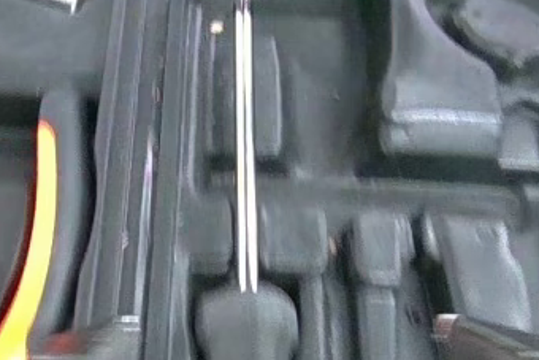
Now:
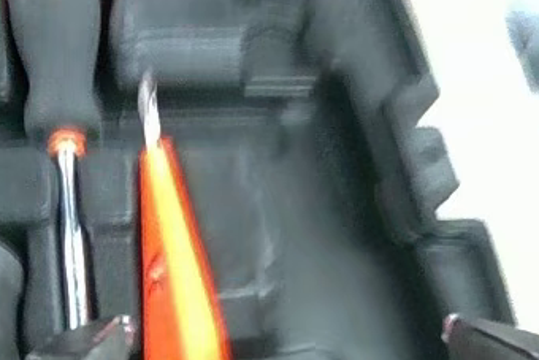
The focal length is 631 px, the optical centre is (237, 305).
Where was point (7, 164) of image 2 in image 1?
[287, 215]
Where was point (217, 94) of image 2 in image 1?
[472, 166]
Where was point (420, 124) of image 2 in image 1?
out of view
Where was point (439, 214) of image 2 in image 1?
out of view
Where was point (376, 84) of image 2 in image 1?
out of view
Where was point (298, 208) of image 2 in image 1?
out of view
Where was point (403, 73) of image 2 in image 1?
out of view
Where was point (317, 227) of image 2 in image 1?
out of view
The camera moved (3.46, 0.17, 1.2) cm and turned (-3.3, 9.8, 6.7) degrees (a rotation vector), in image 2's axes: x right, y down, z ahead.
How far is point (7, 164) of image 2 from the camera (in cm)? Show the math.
Same point in image 1: (287, 215)
Lens distortion: small
Without the rotation = (287, 215) rotated by (3.3, -9.8, -6.7) degrees = (166, 178)
Shift in x = 166 - 7 = 159 px
Pixels from centre = 166 - 237 = -71 px
Depth = (focal length * move right - pixels from centre * move ahead) / shift = (631 * 3.46 - (-71) * 1.2) / 159 = (2183.26 - (-85.2)) / 159 = 2268.46 / 159 = 14.3 cm
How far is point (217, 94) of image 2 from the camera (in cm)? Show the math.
Same point in image 1: (472, 166)
Lens distortion: small
Without the rotation = (472, 166) rotated by (3.3, -9.8, -6.7) degrees = (339, 115)
Shift in x = 339 - 217 = 122 px
Pixels from centre = 339 - 237 = 102 px
Depth = (focal length * move right - pixels from centre * move ahead) / shift = (631 * 3.46 - 102 * 1.2) / 122 = (2183.26 - 122.4) / 122 = 2060.86 / 122 = 16.9 cm
